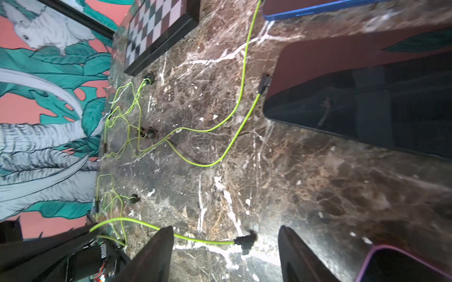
- to reach the purple-cased phone near [403, 266] do the jaws go right?
- Yes.
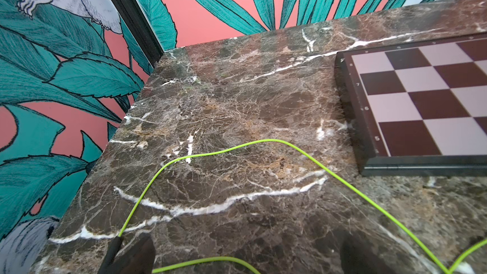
- to reach the back corner posts do the jaws go right?
- No.
